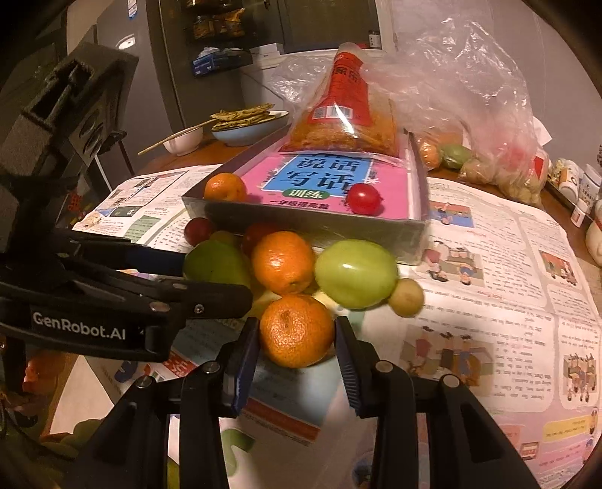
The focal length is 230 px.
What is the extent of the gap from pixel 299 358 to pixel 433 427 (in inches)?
2.66

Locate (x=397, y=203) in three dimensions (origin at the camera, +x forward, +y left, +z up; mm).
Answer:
(204, -95, 58)

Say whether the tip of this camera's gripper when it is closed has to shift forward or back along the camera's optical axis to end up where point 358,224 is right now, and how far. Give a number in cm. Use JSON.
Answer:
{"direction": "forward", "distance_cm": 2.1}

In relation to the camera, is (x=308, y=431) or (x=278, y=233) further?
(x=278, y=233)

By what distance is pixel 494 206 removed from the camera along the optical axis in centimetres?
20.7

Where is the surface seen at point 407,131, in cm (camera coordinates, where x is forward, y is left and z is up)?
(28.4, -16.7, 20.2)

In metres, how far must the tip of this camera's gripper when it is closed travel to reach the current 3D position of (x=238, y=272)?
0.050

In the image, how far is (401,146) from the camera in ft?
0.913

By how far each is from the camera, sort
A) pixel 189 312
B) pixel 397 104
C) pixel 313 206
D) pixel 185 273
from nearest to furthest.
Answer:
pixel 189 312
pixel 185 273
pixel 313 206
pixel 397 104

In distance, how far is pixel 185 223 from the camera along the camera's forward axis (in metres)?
0.244

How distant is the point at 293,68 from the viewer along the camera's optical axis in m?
0.409

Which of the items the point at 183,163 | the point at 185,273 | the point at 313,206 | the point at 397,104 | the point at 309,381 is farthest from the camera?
the point at 183,163

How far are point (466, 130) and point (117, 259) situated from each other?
41.6cm

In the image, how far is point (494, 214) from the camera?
196 mm

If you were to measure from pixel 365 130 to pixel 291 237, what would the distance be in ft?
0.746

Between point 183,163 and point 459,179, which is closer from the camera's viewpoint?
point 459,179

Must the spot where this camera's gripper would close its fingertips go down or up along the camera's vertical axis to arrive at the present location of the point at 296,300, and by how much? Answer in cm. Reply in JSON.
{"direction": "up", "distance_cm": 1.8}

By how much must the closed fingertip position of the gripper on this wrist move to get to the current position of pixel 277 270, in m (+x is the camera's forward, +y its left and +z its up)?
(0.005, 0.014, 0.032)

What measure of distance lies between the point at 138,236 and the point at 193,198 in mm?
121

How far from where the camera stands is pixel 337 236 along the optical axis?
16.7 cm

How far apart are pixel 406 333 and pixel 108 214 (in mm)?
489

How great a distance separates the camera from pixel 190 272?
0.140 metres

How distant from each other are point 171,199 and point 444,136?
0.413 m

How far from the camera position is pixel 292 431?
0.095 m

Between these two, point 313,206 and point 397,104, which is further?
point 397,104

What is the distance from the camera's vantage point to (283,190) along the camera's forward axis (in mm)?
246

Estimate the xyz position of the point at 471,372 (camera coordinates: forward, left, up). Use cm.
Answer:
(9.7, -10.3, -6.6)
